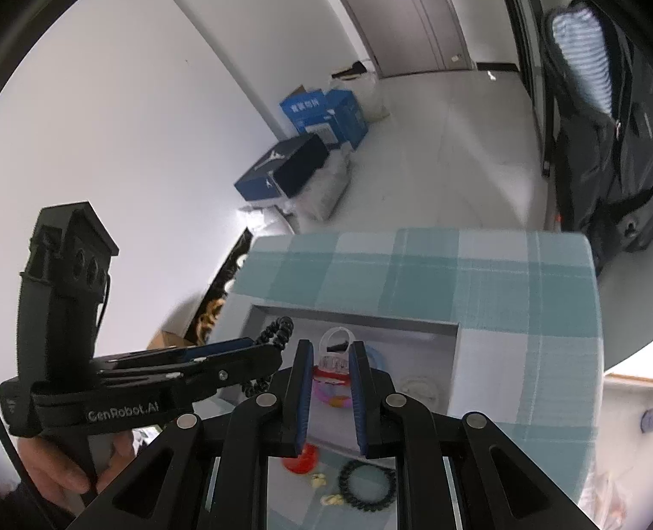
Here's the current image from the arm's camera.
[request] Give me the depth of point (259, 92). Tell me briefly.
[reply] The range from the camera to point (259, 92) is 1081 mm.
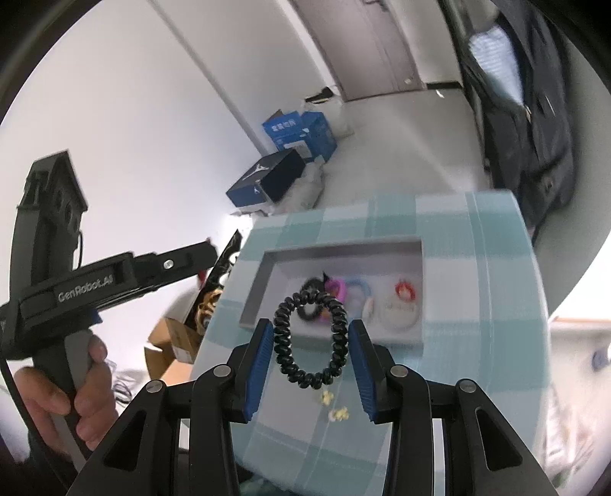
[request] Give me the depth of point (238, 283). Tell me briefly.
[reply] The range from the camera to point (238, 283) is 366 mm.
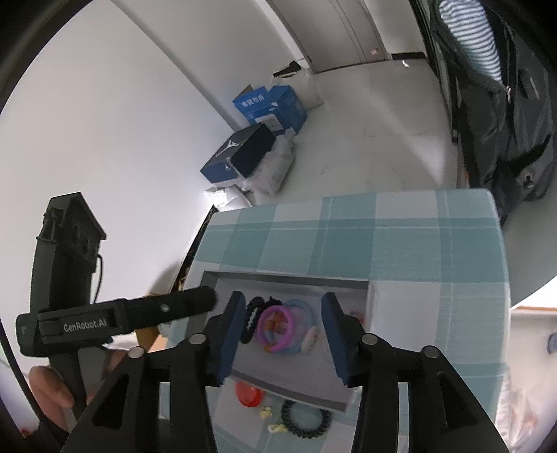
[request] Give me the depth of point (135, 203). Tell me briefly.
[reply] The range from the camera to point (135, 203) is 790 mm.
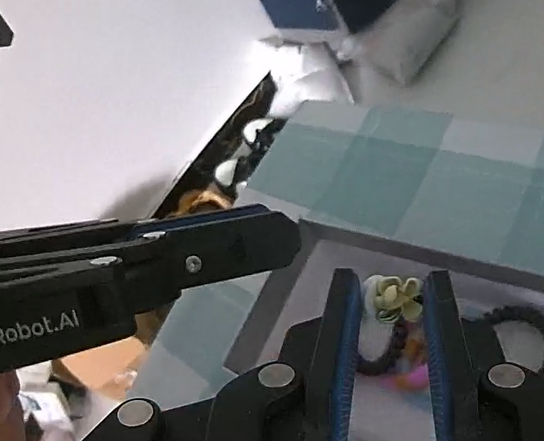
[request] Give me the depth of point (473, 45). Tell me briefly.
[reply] The range from the camera to point (473, 45) is 940 mm.
